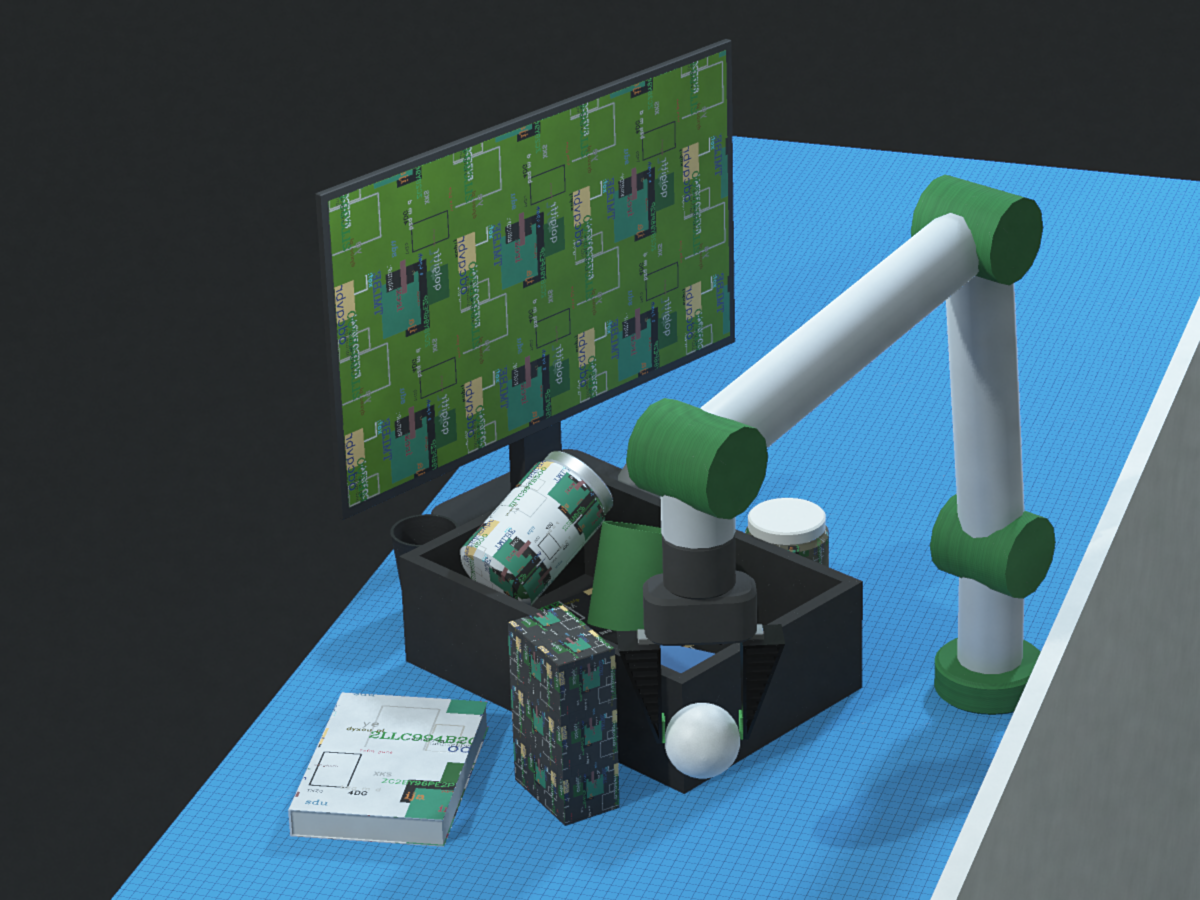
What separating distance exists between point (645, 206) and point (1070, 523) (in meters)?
0.567

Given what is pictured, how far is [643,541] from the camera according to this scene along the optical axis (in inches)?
137.04

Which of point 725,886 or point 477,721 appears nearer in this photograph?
point 725,886

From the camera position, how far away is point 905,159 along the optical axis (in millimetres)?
4733

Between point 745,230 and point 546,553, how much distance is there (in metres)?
1.148

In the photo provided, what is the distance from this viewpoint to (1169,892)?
414.4 cm

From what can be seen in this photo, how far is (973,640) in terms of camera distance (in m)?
3.445

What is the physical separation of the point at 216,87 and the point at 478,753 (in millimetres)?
4192

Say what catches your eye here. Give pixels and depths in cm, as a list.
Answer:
- ball [702,740]: 311.4 cm
- book [390,770]: 333.8 cm

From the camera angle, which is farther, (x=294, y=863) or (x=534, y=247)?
(x=534, y=247)

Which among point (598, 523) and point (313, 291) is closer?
point (598, 523)

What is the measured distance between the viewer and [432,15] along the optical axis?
7.774 m

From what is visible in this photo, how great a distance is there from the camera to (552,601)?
3.675m

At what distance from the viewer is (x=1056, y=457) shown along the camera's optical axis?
12.929 feet

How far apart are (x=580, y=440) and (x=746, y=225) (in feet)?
2.097

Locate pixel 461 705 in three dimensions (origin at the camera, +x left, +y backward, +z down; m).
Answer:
(0.134, -3.441, 0.247)

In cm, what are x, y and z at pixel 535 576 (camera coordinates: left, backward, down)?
(6.3, -347.5, 12.4)

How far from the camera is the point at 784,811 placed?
10.857 ft
